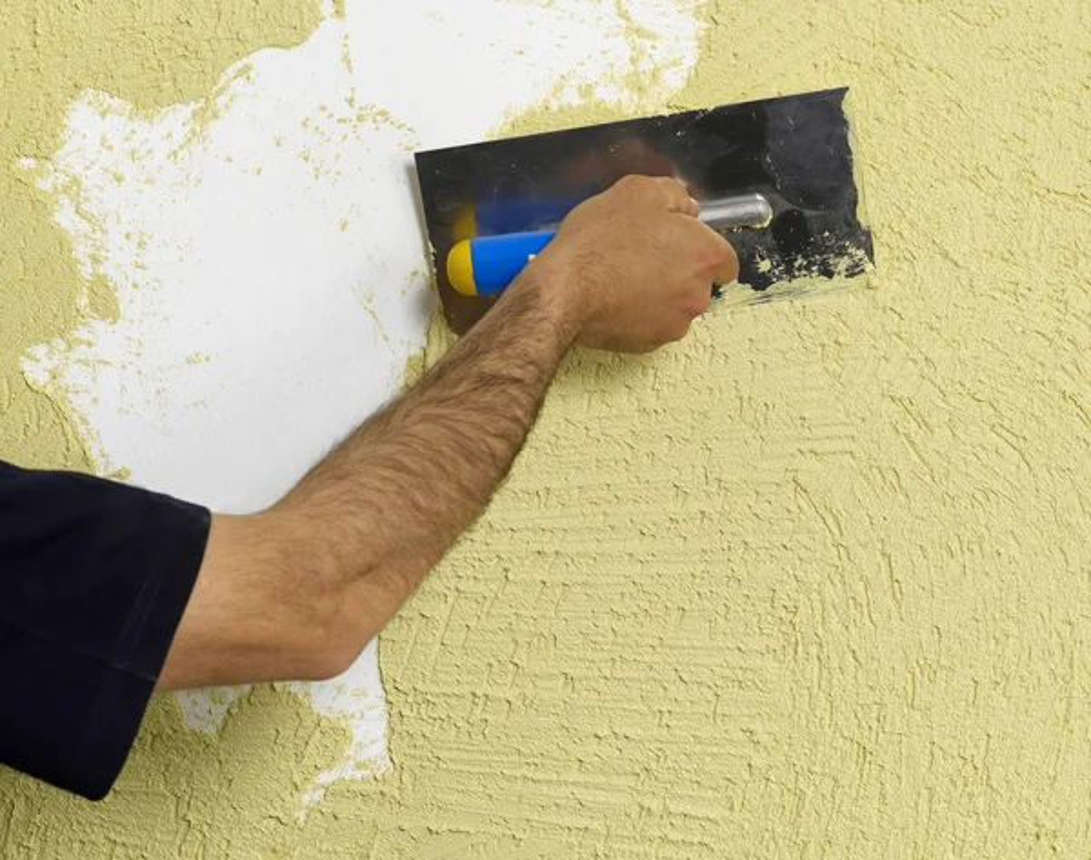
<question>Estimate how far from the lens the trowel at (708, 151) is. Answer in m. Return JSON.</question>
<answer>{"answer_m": 0.947}</answer>
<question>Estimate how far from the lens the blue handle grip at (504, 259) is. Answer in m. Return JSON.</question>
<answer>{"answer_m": 0.931}</answer>
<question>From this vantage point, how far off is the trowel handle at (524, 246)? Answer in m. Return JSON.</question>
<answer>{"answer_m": 0.931}</answer>
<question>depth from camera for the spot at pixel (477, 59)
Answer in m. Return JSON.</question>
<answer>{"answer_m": 0.970}</answer>
